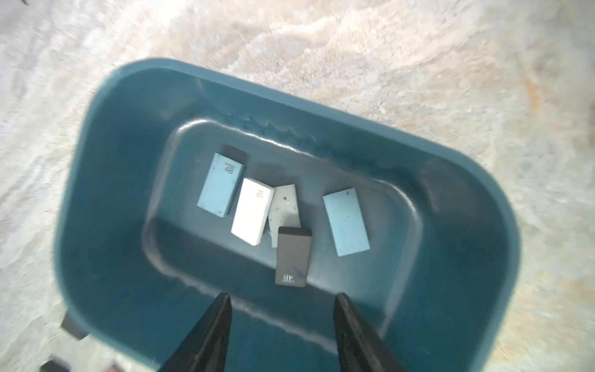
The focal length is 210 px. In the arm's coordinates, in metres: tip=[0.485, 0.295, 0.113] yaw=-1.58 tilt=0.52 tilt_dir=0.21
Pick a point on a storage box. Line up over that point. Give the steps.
Storage box: at (128, 96)
Where the gripper would land: (295, 262)
Error right in the image ≈ -0.104 m
Error up in the image ≈ 0.104 m
Image right, in the arm's axes = (cos(yaw), sin(yaw)) = (cos(-1.58), sin(-1.58)) = (-0.009, -1.000)
Image up, in the arm's axes = (-sin(yaw), cos(yaw)) = (1.000, -0.009)
Move = error right * image right + error up * image up = -0.104 * (-0.009, -1.000) + 0.104 * (1.000, -0.009) = (0.105, 0.103) m
Goal = tip + move = (0.485, 0.295) + (0.105, 0.103) = (0.590, 0.398) m
Length of the move = sqrt(0.105^2 + 0.103^2) = 0.147 m
Lined up before the move (within 0.02 m)? 0.147 >= 0.02, so no
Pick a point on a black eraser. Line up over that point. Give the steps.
Black eraser: at (294, 255)
Where the gripper would land: (295, 262)
Error right in the image ≈ -0.001 m
Error up in the image ≈ 0.005 m
Image right, in the arm's axes = (cos(yaw), sin(yaw)) = (cos(-1.58), sin(-1.58)) = (-0.009, -1.000)
Image up, in the arm's axes = (-sin(yaw), cos(yaw)) = (1.000, -0.009)
Move = error right * image right + error up * image up = -0.001 * (-0.009, -1.000) + 0.005 * (1.000, -0.009) = (0.005, 0.001) m
Goal = tip + move = (0.485, 0.295) + (0.005, 0.001) = (0.490, 0.296) m
Length of the move = sqrt(0.005^2 + 0.001^2) = 0.005 m
Lined up before the move (within 0.02 m)? 0.005 < 0.02, so yes
